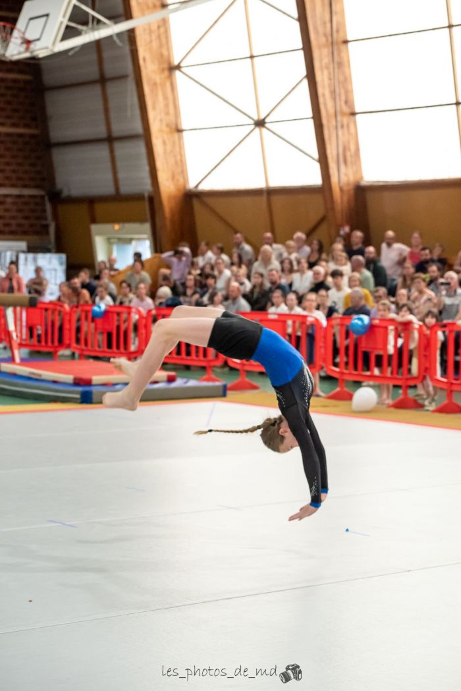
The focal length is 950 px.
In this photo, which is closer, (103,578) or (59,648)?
(59,648)

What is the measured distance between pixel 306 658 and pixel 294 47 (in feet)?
51.2

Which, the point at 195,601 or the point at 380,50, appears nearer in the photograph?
the point at 195,601

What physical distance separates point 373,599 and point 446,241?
13.1 meters

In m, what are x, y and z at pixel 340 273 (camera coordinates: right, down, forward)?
(1.57, -1.03, 13.55)

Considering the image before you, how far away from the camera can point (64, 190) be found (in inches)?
936

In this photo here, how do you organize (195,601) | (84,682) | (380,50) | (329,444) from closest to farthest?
(84,682)
(195,601)
(329,444)
(380,50)

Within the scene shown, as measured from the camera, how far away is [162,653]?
11.8 ft

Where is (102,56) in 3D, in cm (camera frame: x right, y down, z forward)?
(-288, -648, 2128)

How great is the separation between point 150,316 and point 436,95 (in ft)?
21.7

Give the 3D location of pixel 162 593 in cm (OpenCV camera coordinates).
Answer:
(-31, 113, 433)

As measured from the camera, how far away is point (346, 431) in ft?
30.0

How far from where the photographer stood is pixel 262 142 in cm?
1883

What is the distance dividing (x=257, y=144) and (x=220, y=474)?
508 inches

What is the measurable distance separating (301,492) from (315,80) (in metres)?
11.2

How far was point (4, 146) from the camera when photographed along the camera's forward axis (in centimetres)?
2320

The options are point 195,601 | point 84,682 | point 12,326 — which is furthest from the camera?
point 12,326

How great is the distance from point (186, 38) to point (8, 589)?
651 inches

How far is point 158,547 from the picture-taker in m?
5.10

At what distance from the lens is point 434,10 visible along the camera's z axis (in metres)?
15.3

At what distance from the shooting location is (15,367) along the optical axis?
12.2 m

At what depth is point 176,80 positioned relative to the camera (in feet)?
64.4

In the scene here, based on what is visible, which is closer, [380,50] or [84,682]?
[84,682]
